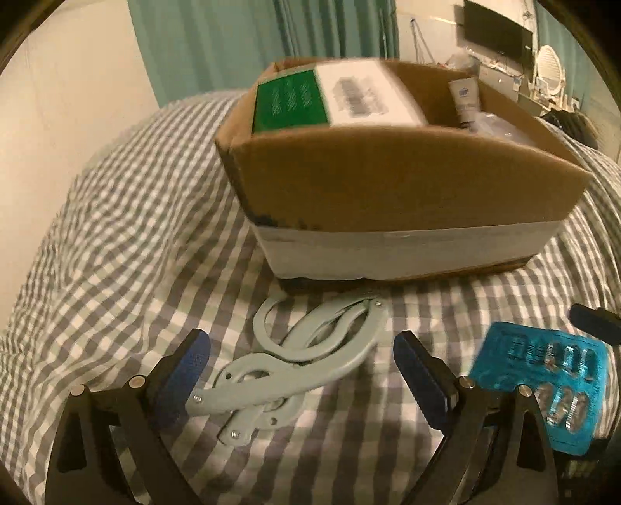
Prompt: Estimate the distance that separates the white label near x=368, y=94 and the point at x=269, y=197.
Response: Roughly 7.0cm in a straight line.

Prompt: Say whether the white label near x=368, y=94 is located less than 20cm from the camera that shot this.
Response: yes

Prompt: what is distance of the point at x=269, y=197 to the camera
Response: Somewhere near 8.2cm.

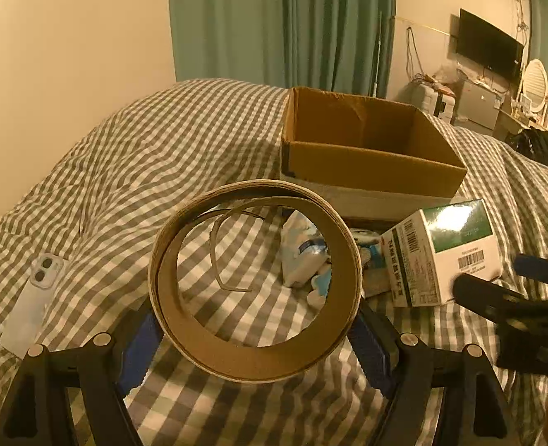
Prompt: Estimate the distance that separates the brown tape roll near x=223, y=359 and the open cardboard box near x=372, y=169.
Response: Roughly 21.2cm in a straight line.

Prompt: Say whether the brown tape roll near x=223, y=359 is located less than 16cm from the camera that shot this.
Response: yes

Prompt: what is distance of the open cardboard box near x=372, y=169 to the camera
Response: Somewhere near 23.4cm.

